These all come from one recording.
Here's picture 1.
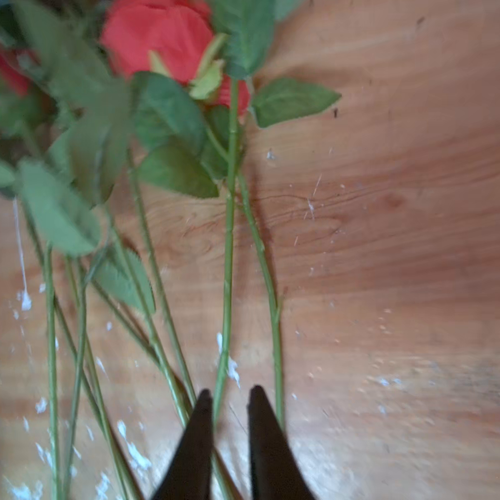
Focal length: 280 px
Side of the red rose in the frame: left.
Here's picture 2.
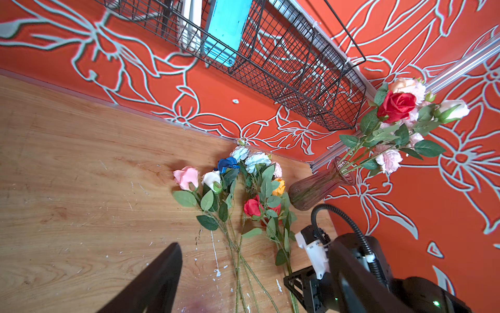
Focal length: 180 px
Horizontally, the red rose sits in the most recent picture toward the right.
